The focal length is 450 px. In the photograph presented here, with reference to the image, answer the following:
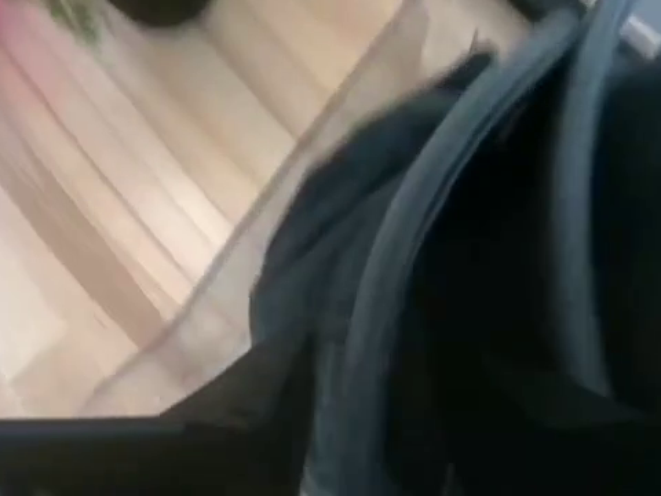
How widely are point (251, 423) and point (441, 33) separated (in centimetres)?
24.2

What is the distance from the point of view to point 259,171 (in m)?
0.246

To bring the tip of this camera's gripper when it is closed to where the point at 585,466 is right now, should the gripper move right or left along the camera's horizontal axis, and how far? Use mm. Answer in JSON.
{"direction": "right", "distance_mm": 19}

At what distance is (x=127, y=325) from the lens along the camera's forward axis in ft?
0.809

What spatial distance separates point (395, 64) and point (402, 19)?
1.00 inches

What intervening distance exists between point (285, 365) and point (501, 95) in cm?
6.8

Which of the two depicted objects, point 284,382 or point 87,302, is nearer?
point 284,382

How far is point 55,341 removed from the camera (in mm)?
250

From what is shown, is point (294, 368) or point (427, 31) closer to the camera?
point (294, 368)

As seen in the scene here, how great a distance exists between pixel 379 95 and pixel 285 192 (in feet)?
0.239

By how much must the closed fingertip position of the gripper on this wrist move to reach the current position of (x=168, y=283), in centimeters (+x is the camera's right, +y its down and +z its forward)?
(-10.0, 0.0, 13.7)

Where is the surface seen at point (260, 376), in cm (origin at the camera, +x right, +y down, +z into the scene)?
(-1.1, 2.0, 6.9)

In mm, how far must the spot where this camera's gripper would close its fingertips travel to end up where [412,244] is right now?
28

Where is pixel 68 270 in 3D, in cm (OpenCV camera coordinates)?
(-15.0, 1.3, 25.3)

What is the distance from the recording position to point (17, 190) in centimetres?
26.0

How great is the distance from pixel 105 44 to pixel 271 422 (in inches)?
10.98

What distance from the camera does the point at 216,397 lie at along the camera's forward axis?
0.062 m

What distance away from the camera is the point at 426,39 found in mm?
242

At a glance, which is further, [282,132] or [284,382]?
[282,132]

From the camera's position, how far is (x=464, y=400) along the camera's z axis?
3.24 inches

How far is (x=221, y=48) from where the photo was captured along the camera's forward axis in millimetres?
254

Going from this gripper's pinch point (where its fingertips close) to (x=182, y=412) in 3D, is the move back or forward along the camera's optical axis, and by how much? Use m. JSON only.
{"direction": "back", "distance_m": 0.050}

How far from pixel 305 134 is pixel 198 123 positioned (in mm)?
61

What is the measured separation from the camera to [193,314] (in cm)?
24.3

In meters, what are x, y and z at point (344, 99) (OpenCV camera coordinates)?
(0.008, -0.081, 0.244)
